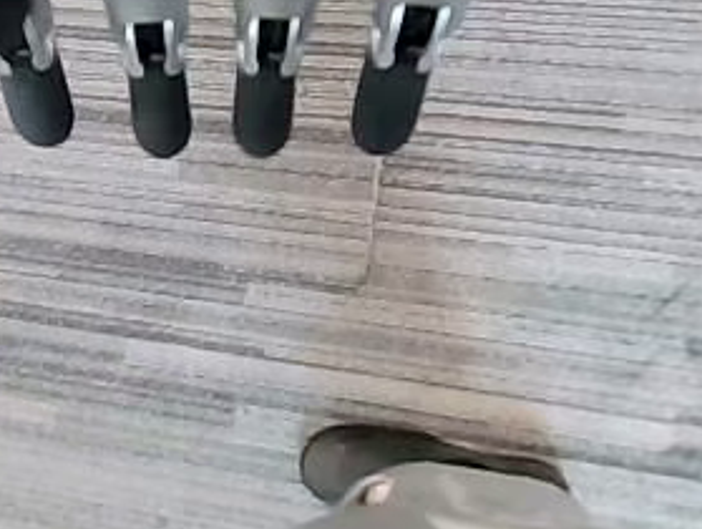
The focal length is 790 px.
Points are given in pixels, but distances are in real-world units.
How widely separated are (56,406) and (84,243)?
13.1cm

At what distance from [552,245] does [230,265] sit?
22.7 centimetres

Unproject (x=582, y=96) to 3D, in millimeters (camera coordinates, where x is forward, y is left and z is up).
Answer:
(594, -155, 116)

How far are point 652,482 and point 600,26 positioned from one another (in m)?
0.317

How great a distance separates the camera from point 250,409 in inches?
23.52

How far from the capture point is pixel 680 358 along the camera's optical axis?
0.605 m

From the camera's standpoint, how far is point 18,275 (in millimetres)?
589

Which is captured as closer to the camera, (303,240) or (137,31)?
(137,31)

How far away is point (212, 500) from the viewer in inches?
23.58

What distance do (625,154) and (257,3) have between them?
0.479 meters

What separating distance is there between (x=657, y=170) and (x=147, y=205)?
0.358 m

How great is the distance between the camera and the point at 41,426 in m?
0.592

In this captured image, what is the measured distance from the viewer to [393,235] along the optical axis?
59.5 cm

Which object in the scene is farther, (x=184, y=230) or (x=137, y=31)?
(x=184, y=230)

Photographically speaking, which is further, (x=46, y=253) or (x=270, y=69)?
(x=46, y=253)

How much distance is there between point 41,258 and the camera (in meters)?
0.588

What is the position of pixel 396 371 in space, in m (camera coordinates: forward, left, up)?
(0.600, -0.031, -0.078)

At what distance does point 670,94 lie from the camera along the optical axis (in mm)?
596

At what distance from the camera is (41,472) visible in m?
0.591

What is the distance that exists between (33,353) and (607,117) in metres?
0.452

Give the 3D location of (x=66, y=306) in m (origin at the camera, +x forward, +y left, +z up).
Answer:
(0.590, 0.220, -0.033)
